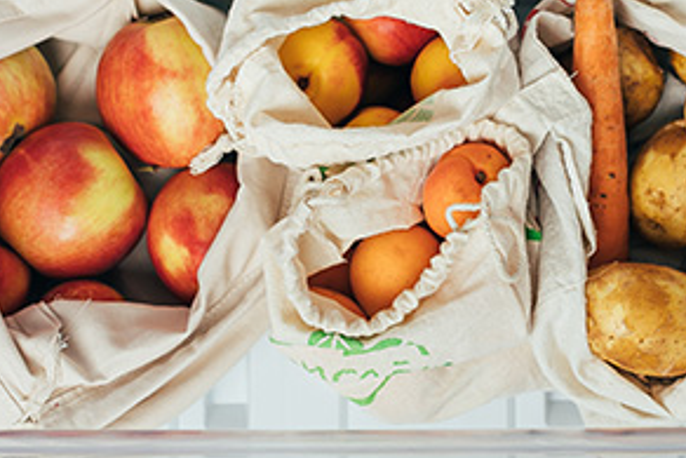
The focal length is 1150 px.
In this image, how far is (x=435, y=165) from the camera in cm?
76

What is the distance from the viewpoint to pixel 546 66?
754 mm

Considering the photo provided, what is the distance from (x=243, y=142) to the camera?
0.76m

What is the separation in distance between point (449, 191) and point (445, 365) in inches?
4.4

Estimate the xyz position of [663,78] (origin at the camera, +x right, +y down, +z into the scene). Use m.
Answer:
(0.23, -0.11, 0.81)

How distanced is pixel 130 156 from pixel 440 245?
24cm

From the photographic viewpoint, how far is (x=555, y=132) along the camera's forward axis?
2.46ft

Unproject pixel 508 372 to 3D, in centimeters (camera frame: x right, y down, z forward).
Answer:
(11, 10, 76)

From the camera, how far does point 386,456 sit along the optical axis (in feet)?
2.12

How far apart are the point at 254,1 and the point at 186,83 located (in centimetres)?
8

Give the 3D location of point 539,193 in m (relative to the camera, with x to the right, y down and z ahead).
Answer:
(0.13, -0.02, 0.77)

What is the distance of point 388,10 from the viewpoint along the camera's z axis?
2.41ft

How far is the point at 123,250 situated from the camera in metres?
0.82

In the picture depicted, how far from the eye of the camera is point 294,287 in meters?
0.71

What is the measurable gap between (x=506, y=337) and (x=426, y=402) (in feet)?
0.24

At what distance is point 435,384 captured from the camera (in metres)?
0.77

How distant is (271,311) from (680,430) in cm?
25

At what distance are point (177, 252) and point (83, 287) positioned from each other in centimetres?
7
